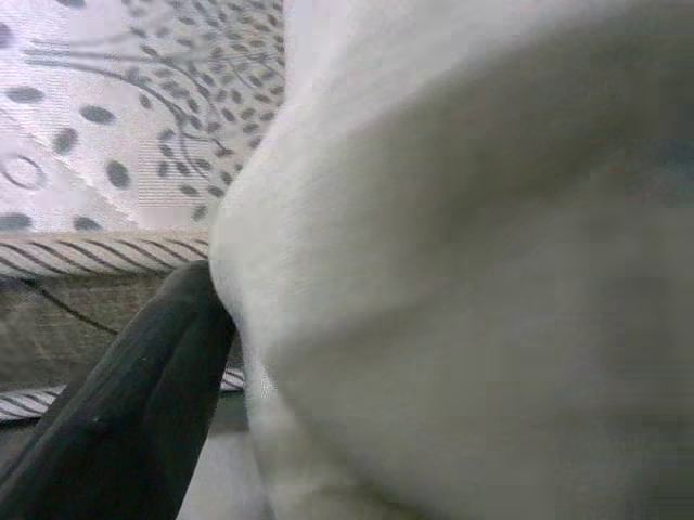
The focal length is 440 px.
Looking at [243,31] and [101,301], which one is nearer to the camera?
[101,301]

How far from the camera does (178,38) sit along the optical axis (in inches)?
5.50

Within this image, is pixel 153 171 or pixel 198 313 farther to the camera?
pixel 153 171

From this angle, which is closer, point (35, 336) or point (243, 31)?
point (35, 336)

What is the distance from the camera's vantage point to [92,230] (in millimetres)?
113

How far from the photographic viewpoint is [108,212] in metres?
0.116

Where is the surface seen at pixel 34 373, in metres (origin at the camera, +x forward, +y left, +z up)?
(0.115, 0.083, -0.029)

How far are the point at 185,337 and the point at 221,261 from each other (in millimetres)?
17

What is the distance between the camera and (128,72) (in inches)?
5.19

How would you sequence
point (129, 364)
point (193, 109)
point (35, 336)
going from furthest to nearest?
point (193, 109)
point (35, 336)
point (129, 364)

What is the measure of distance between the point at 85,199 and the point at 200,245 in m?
0.033

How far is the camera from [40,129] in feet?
0.395

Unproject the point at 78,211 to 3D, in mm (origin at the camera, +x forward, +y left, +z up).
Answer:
(114, 72, 13)

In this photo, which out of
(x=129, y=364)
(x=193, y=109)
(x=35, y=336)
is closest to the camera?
(x=129, y=364)

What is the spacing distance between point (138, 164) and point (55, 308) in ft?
0.143

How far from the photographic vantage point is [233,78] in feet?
0.459

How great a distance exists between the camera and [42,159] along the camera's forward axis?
11.8cm

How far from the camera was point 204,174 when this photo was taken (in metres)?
0.127

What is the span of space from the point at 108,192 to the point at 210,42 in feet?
0.198

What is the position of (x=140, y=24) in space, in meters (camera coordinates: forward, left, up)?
(0.138, 0.068, 0.074)

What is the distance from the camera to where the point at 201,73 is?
0.138 m
